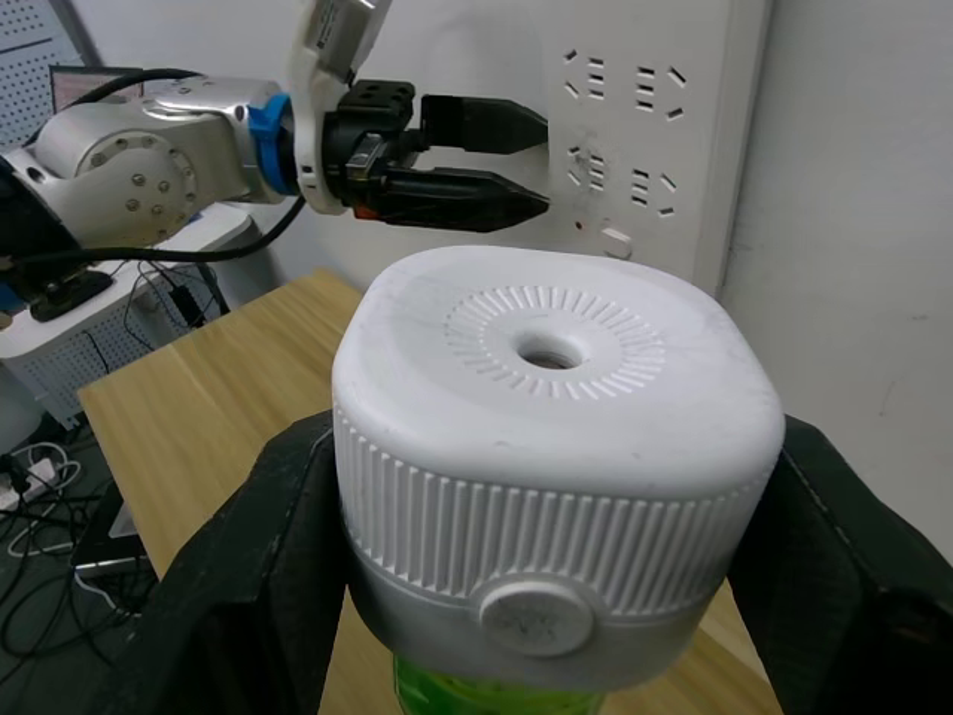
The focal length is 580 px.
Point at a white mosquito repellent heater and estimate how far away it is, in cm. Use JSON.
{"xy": [560, 423], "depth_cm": 6.3}
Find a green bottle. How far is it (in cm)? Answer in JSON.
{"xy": [425, 693], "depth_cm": 8.7}
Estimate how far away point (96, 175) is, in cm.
24.8
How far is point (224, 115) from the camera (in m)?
0.274
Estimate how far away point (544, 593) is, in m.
0.064
